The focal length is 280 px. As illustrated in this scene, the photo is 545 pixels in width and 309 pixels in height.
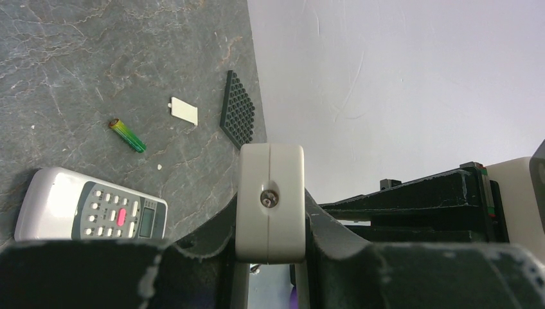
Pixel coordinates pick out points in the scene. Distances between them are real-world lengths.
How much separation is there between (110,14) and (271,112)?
56.9cm

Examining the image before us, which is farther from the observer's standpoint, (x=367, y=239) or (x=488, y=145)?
(x=488, y=145)

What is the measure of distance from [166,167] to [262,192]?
28.0 cm

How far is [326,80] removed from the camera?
0.757m

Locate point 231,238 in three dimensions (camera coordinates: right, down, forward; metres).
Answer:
(-0.013, 0.024, 0.081)

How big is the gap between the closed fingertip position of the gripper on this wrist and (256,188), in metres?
0.069

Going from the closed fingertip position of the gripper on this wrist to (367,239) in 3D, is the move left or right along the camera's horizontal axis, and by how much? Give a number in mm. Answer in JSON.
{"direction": "right", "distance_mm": 63}

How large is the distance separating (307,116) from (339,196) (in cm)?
26.0

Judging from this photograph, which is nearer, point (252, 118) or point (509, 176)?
point (509, 176)

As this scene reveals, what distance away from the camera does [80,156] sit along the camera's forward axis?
0.731 feet

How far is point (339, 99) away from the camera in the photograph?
76.3cm

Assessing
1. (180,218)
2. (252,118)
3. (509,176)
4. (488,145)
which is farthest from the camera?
(488,145)

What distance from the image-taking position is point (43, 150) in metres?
0.195

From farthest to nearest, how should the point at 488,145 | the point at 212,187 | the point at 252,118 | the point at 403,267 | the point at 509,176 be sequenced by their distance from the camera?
the point at 488,145
the point at 252,118
the point at 212,187
the point at 509,176
the point at 403,267

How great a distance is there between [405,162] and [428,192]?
654mm

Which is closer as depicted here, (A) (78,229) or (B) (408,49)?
(A) (78,229)

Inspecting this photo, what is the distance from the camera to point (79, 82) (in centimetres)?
22.6

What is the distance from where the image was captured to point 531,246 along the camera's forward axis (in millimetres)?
142

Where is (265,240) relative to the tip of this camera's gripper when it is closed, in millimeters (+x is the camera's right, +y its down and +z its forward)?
(-1, 4, -72)

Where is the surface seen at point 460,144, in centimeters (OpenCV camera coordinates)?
(48.6, -2.7, 72.6)

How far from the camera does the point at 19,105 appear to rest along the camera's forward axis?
18.3 centimetres

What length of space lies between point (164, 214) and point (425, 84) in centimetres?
69.3

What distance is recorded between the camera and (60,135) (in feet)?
0.681

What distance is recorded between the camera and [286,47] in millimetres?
756

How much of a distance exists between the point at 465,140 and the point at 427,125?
10.4 cm

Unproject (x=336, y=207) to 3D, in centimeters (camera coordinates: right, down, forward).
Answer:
(4.4, 3.9, 20.2)

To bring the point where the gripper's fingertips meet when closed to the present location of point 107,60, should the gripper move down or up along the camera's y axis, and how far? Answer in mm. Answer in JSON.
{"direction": "up", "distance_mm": 107}
